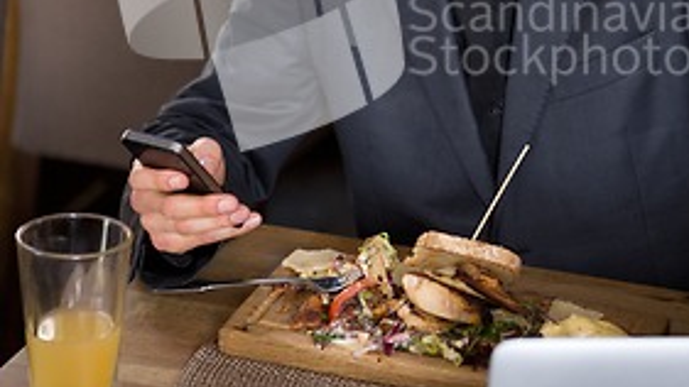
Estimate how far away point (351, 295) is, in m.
1.52
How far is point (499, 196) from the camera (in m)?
1.83
